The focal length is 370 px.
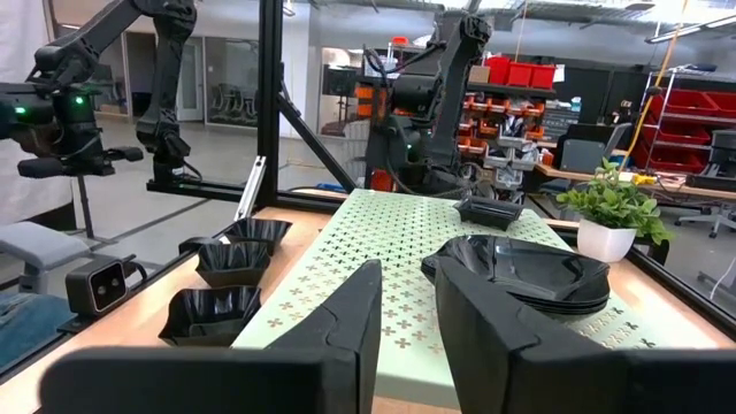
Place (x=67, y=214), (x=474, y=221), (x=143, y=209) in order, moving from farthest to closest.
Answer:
(x=143, y=209)
(x=67, y=214)
(x=474, y=221)

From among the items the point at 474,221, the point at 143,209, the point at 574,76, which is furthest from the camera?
the point at 574,76

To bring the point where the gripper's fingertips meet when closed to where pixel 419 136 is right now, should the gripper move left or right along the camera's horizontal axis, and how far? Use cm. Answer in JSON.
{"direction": "right", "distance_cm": 6.1}

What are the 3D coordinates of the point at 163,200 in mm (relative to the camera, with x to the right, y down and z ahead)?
(-1920, -69, 3443)

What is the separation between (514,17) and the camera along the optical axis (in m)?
4.201

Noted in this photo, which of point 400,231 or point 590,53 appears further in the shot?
point 590,53

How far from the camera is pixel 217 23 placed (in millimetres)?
4562

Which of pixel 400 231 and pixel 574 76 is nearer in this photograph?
pixel 400 231

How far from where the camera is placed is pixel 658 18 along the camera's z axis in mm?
3908

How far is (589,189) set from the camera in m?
0.688

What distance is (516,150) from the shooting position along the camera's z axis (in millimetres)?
2282

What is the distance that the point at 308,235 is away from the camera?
683mm

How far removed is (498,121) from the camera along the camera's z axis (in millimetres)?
2302

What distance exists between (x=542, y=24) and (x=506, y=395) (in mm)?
5038

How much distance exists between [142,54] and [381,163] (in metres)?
5.109

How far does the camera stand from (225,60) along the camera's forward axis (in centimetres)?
475.1

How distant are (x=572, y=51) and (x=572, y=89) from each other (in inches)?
30.90

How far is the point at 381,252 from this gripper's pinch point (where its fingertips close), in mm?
183

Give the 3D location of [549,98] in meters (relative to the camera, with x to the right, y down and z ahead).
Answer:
(1.068, -0.656, 2.218)

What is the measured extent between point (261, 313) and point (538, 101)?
2.431 metres

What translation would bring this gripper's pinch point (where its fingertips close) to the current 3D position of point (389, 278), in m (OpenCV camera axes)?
(0.002, 0.029, 0.140)

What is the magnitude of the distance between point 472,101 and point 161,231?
2460 mm

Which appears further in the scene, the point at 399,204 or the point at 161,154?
the point at 161,154

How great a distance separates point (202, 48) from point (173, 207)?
2.505 m

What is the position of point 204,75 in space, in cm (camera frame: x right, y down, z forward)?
(-215.0, -171.5, 478.8)

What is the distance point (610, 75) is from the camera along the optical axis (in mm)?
3593

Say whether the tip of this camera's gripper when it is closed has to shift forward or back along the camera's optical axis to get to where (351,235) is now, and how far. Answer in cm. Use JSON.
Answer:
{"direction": "forward", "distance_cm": 21.3}
